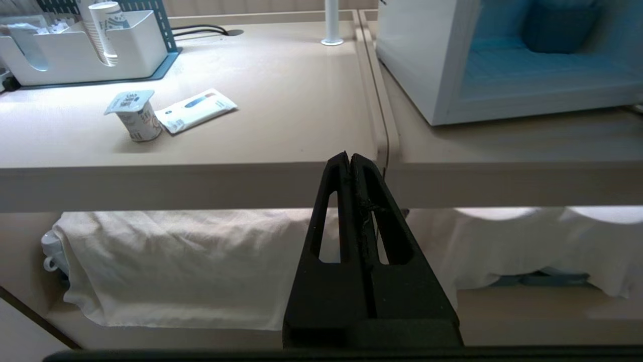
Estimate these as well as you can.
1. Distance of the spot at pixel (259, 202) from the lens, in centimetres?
~51.7 cm
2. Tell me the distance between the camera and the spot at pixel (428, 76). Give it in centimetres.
~48.0 cm
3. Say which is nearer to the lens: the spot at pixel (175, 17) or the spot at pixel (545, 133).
the spot at pixel (545, 133)
